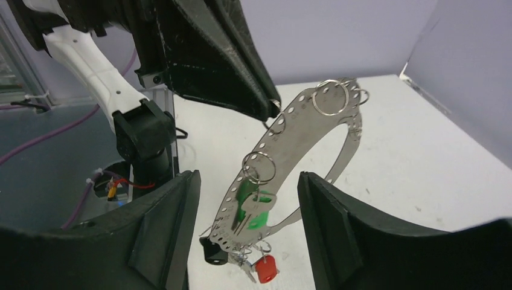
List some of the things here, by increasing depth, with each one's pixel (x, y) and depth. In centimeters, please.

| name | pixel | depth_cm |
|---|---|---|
| green key tag | [246, 187] | 17.3 |
| silver key | [253, 206] | 18.1 |

